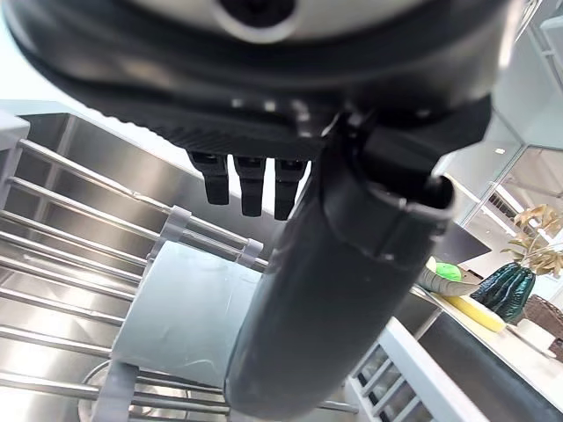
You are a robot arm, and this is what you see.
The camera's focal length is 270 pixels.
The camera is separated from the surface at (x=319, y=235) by 0.067 metres.
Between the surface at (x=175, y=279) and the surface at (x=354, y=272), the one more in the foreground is the surface at (x=354, y=272).
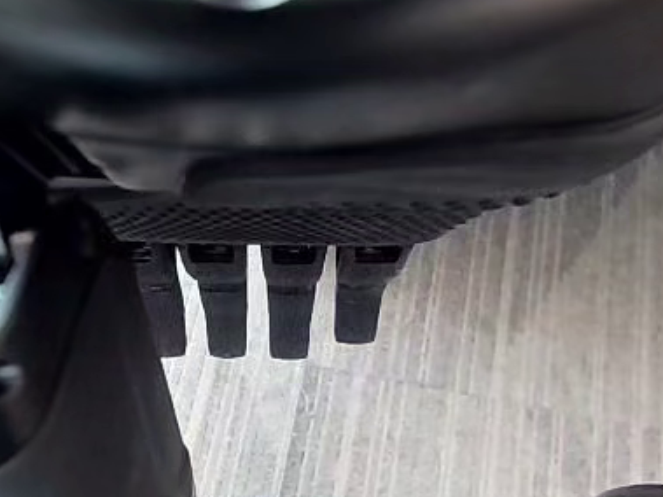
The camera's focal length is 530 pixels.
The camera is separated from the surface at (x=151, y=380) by 0.072 metres.
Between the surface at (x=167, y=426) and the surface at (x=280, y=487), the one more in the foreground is the surface at (x=167, y=426).
